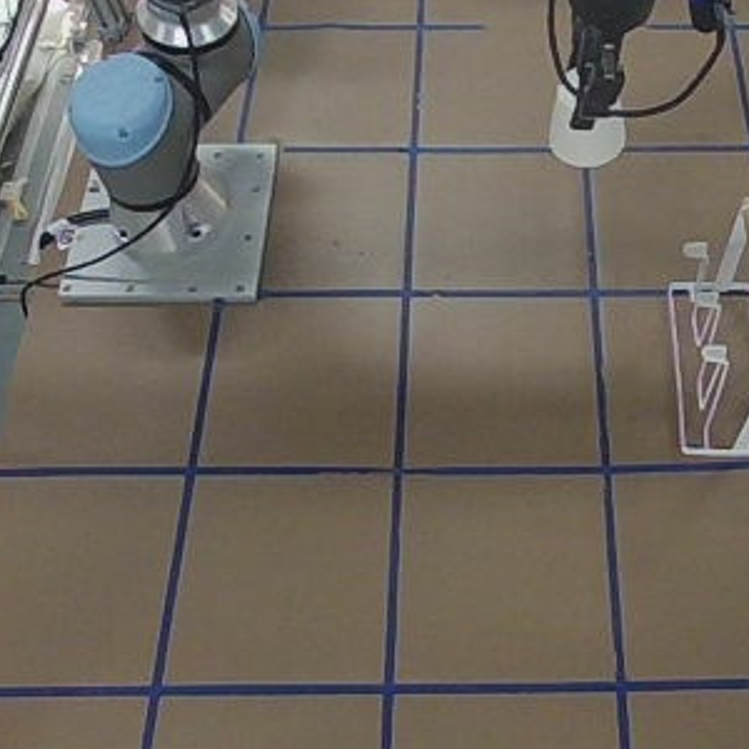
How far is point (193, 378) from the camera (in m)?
1.12
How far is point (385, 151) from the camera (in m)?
1.30
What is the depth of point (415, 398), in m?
1.11
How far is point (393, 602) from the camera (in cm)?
98.8
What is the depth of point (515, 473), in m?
1.06
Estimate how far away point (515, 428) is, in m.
1.09
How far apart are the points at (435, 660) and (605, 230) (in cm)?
58.8
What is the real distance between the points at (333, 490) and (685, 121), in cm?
72.1
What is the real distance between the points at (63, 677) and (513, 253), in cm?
71.1
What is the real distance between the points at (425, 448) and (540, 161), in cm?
45.7
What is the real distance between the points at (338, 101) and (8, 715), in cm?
87.9
